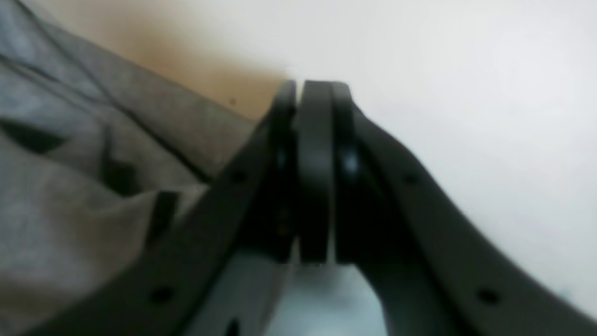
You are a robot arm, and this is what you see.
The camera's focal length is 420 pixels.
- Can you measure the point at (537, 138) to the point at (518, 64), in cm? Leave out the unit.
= 2.4
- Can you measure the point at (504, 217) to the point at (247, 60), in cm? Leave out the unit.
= 10.3
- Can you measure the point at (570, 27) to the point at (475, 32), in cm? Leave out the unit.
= 2.8
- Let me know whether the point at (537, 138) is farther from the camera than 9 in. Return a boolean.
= False
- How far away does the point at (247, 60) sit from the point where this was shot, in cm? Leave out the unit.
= 14.5
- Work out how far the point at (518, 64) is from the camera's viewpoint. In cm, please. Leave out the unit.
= 12.8
